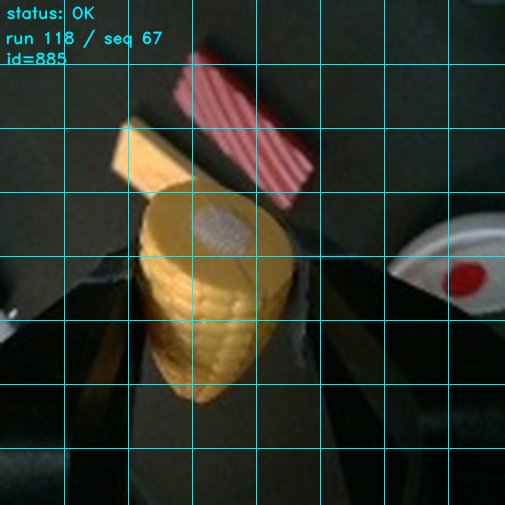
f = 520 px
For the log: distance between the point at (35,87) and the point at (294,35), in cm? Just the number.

19.6

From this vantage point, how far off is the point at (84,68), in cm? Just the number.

33.1

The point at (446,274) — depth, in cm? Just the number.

27.6

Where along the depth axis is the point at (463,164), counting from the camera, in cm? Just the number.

26.1

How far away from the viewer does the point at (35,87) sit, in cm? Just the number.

35.4

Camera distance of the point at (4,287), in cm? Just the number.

43.7

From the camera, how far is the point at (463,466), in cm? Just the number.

7.7

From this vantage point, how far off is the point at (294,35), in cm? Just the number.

27.2

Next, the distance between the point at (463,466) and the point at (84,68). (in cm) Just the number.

31.1

